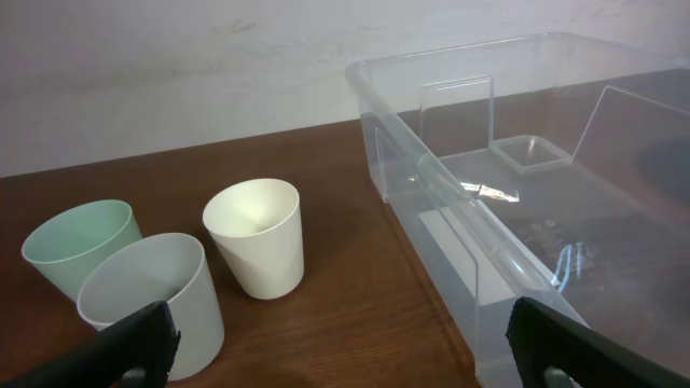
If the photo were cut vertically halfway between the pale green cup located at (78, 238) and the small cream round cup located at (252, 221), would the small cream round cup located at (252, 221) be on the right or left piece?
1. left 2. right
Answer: 2
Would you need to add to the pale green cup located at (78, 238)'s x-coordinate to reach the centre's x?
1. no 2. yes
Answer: 2
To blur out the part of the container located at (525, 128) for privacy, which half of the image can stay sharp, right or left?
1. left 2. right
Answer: 1
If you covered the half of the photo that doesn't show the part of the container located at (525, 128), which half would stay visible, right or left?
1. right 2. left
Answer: 1
